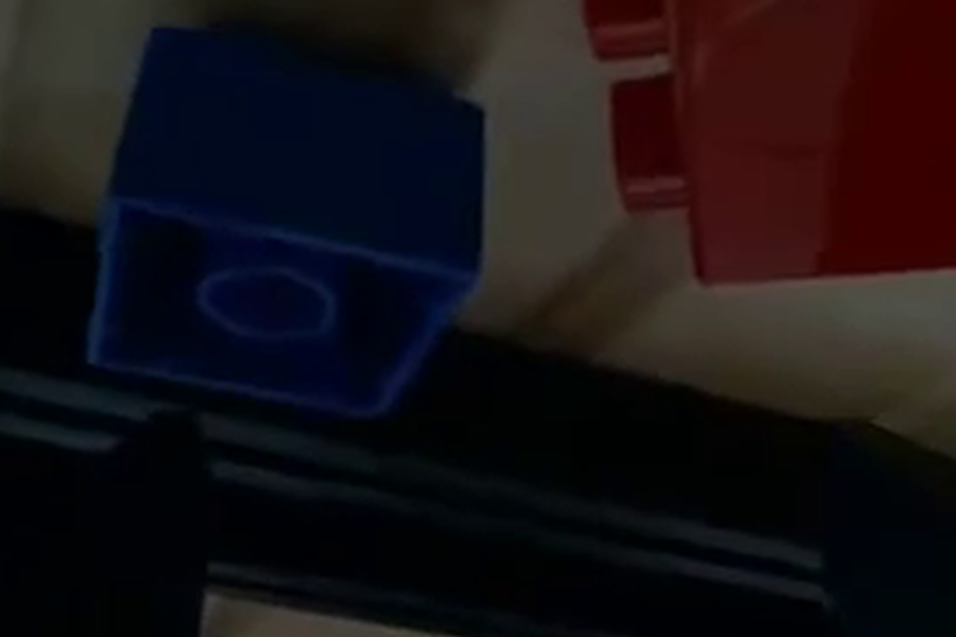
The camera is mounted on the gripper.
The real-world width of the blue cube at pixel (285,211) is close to 31mm.
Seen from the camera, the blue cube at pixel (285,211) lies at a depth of 95mm.
